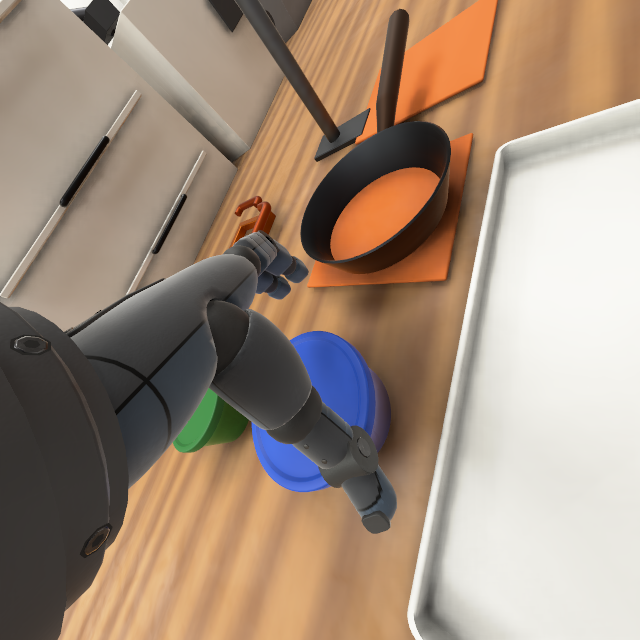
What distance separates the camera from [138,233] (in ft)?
1.692

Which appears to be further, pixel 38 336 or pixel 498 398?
pixel 498 398

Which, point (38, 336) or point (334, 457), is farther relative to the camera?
point (334, 457)

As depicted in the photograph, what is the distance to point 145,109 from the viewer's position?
51.4 cm

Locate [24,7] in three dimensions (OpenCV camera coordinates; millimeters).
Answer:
(-465, -492, 393)

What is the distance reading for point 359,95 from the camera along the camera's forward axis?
39.9 cm

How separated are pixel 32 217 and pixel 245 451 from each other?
52.1 centimetres

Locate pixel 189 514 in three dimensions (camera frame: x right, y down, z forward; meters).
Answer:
(-0.143, 0.213, 0.273)

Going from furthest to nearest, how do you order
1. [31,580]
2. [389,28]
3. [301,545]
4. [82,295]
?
1. [82,295]
2. [389,28]
3. [301,545]
4. [31,580]

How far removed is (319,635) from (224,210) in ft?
2.259

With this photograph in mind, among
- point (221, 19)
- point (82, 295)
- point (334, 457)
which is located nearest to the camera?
point (334, 457)

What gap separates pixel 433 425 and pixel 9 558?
17.7 centimetres

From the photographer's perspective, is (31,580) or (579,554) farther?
(579,554)

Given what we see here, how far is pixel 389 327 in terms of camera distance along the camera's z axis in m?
0.208

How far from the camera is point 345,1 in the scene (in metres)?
0.646

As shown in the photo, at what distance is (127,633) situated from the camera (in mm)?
262

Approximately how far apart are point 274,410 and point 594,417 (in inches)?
5.93

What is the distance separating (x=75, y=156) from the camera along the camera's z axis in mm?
443

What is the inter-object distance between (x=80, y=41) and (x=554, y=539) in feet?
2.809

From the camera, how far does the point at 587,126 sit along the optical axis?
157mm

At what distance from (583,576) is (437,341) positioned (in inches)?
4.77

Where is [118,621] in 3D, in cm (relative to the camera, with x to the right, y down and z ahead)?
(-22.5, 33.6, 27.8)

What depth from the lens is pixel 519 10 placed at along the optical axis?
253 mm
